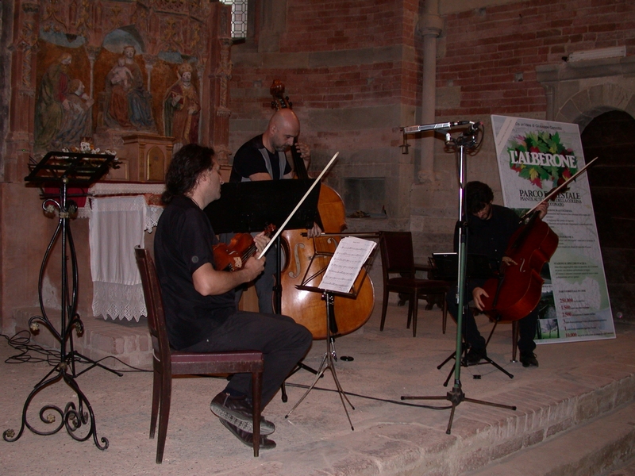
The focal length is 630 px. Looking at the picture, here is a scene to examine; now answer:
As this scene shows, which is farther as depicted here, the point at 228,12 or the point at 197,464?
the point at 228,12

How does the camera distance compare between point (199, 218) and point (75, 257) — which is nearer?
point (199, 218)

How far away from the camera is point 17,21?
579 cm

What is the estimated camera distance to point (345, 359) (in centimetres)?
489

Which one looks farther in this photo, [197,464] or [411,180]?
[411,180]

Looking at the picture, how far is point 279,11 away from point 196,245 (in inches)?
274

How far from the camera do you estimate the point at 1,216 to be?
5.66m

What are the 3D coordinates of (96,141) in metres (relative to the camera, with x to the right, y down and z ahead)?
(-2.26, -0.98, 6.45)

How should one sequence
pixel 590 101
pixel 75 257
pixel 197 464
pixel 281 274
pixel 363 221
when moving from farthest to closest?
1. pixel 363 221
2. pixel 590 101
3. pixel 281 274
4. pixel 75 257
5. pixel 197 464

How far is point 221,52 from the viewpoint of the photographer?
7277 mm

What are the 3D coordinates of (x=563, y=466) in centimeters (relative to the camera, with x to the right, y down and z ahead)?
(144, 134, 372)

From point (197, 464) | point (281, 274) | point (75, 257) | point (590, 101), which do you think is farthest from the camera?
point (590, 101)

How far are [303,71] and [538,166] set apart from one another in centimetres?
427

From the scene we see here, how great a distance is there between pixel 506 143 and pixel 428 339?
6.20 ft

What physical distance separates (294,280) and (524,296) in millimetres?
1648

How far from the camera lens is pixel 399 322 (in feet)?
21.8

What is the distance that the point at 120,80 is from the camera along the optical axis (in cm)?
659

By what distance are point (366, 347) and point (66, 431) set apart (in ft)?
9.01

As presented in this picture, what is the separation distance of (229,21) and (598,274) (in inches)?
191

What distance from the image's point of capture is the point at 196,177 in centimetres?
316

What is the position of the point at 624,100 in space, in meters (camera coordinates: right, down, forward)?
(3.41, -1.53, 7.02)

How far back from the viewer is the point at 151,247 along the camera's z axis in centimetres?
551

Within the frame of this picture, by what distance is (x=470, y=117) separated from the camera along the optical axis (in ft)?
27.4
